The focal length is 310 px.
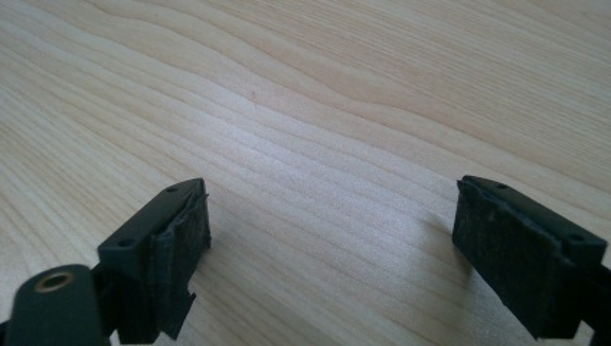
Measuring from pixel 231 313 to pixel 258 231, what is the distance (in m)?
0.026

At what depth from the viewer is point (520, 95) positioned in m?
0.135

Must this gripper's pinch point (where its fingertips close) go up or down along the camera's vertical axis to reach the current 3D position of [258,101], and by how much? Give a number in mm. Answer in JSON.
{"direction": "up", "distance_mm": 36}

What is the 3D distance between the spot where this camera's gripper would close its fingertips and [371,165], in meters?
0.019

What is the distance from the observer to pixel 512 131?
12.6 centimetres

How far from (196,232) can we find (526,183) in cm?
11.6

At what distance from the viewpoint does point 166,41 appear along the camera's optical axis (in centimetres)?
15.0

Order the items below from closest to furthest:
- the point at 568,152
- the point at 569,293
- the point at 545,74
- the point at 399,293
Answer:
the point at 569,293
the point at 399,293
the point at 568,152
the point at 545,74

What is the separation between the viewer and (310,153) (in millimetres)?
120

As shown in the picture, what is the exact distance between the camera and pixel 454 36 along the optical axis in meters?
0.154

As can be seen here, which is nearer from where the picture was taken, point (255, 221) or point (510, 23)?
point (255, 221)

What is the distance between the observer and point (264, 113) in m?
0.129

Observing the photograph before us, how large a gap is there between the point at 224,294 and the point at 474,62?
14.5 centimetres

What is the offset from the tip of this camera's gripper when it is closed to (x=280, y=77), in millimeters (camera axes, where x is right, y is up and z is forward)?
(-20, 49, 27)

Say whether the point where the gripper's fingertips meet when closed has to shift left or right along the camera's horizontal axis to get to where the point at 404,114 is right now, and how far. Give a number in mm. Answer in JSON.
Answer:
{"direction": "right", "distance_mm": 32}

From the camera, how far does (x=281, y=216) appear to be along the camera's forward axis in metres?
0.107

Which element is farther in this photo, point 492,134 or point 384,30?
point 384,30

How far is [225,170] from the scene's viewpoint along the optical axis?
0.116 metres

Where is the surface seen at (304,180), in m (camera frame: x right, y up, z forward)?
(0.000, -0.003, 0.114)

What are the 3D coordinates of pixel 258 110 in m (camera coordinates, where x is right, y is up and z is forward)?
(-0.019, 0.026, 0.130)

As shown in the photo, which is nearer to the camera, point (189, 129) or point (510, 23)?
point (189, 129)

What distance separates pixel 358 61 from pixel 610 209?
0.111m

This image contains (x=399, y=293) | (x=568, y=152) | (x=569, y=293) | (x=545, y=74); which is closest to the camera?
(x=569, y=293)

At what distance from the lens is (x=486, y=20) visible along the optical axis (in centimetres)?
16.0

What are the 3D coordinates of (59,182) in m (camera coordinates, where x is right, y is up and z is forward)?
(-0.089, -0.004, 0.113)

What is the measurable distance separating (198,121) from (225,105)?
0.013 m
